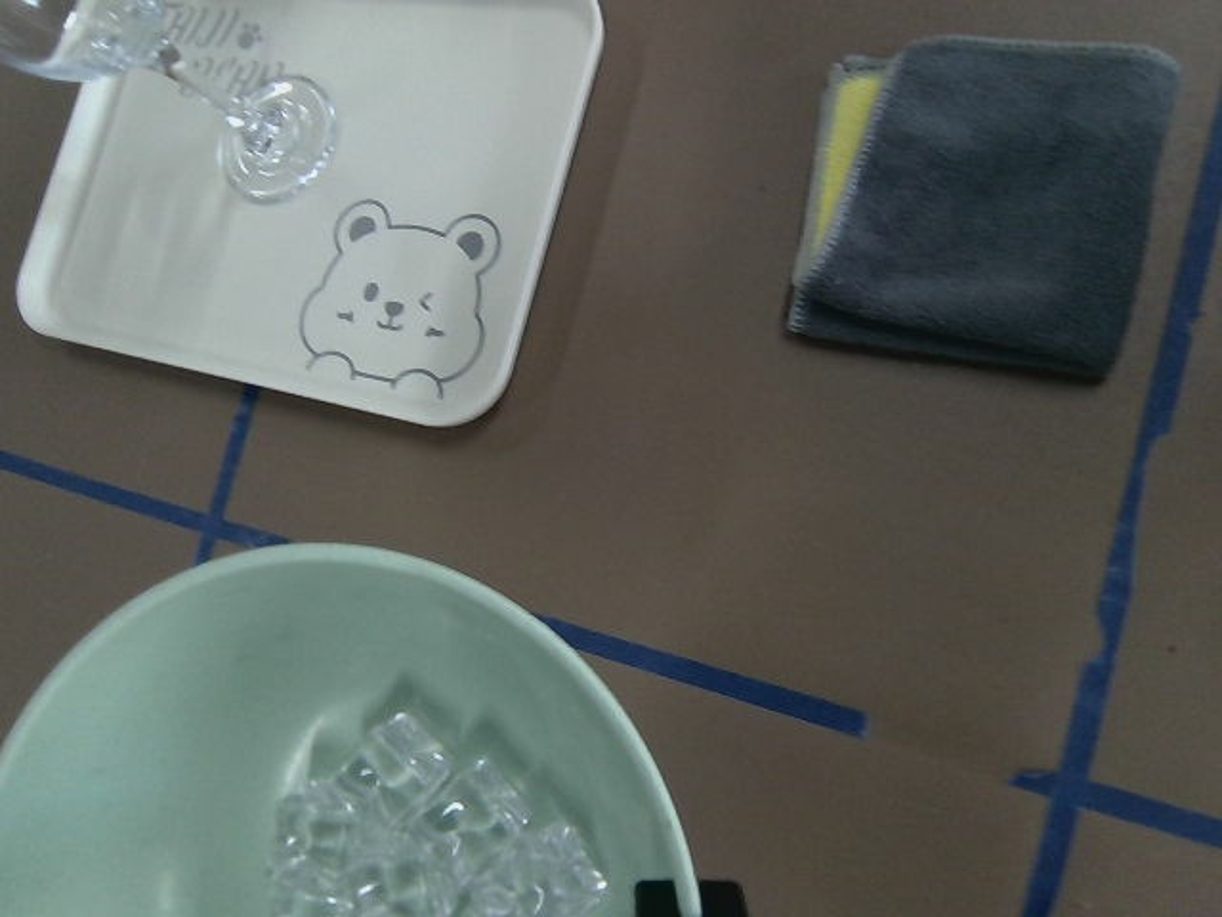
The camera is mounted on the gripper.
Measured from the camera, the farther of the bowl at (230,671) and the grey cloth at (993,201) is the grey cloth.
